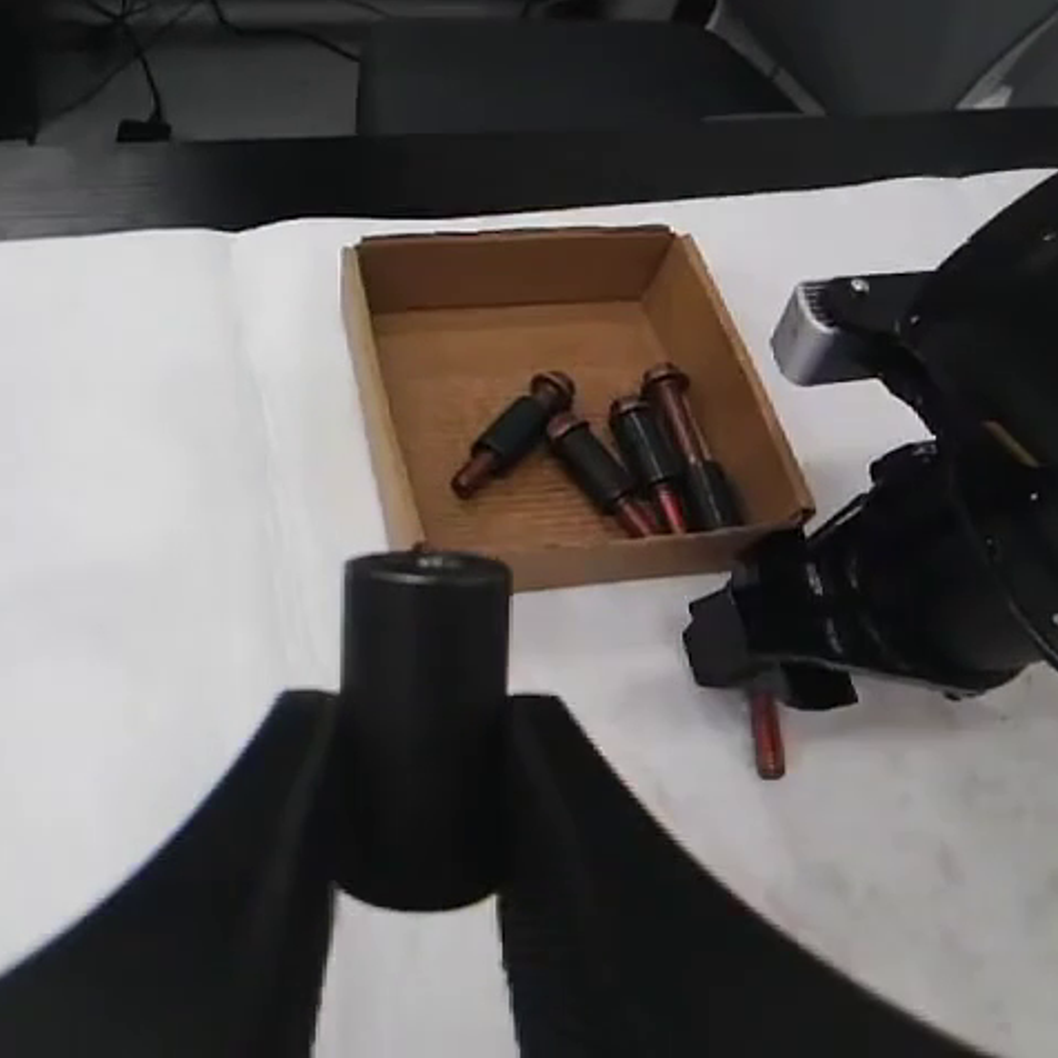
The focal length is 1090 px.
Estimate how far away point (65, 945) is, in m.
0.070
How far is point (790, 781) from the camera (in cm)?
38.3
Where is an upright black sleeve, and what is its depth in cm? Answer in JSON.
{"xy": [427, 659], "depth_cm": 10.9}
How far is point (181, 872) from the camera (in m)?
0.080
